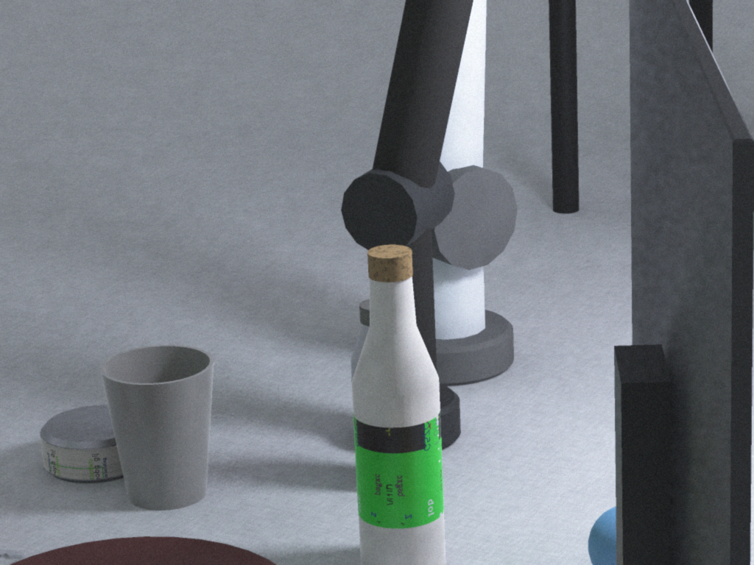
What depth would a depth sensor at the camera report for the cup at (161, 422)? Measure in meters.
The cup at (161, 422) has a depth from the camera of 1.67 metres.

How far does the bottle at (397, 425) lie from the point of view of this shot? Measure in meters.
Measured from the camera, the bottle at (397, 425) is 1.53 metres away.

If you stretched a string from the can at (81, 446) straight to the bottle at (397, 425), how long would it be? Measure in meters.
The distance of the can at (81, 446) from the bottle at (397, 425) is about 0.32 metres.

